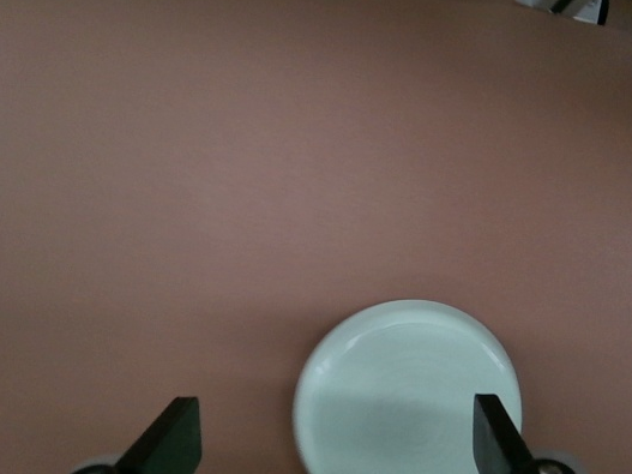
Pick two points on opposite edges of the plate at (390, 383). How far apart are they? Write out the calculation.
Physical size ≈ 17.8 cm
Edge pixels: (294, 406), (521, 406)
Size in pixels = 521 - 294 = 227 px
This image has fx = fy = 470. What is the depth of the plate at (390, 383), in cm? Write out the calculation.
Distance = focal length × physical size / size in pixels = 470 × 17.8 / 227 = 36.9 cm
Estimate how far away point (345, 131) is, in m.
0.38
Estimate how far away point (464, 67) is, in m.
0.38
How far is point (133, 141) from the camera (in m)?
0.36
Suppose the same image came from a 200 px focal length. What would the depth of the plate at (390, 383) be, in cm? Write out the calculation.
Distance = focal length × physical size / size in pixels = 200 × 17.8 / 227 = 15.7 cm
